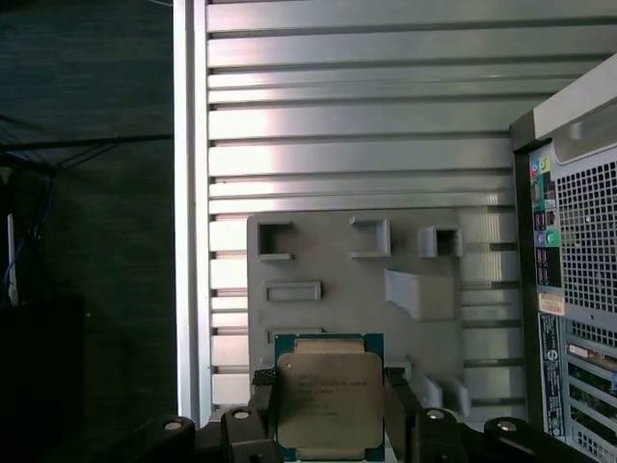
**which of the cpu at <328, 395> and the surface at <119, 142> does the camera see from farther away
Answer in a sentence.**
Between the surface at <119, 142> and the cpu at <328, 395>, the one that lies farther from the camera is the surface at <119, 142>.

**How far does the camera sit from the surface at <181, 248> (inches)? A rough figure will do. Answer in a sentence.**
The surface at <181, 248> appears at a camera distance of 16 inches.

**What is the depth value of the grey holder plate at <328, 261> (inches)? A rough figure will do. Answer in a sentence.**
Measured from the camera, the grey holder plate at <328, 261> is 15 inches away.

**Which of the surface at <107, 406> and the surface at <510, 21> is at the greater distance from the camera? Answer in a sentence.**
Of the two, the surface at <107, 406> and the surface at <510, 21>, the farther is the surface at <107, 406>.

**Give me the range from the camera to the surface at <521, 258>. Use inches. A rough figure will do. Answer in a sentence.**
The camera is separated from the surface at <521, 258> by 15 inches.

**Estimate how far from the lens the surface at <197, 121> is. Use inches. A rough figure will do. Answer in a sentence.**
Along the camera's viewing axis, the surface at <197, 121> is 16 inches out.

